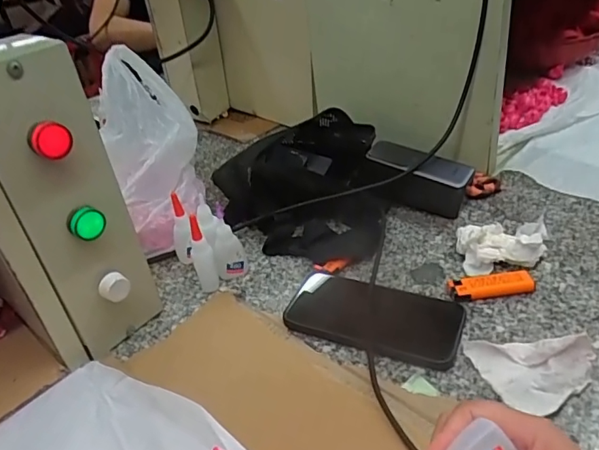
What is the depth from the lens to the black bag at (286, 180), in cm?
64.4
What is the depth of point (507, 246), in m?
0.517
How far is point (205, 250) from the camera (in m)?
0.525
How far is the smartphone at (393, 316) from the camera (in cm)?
48.3
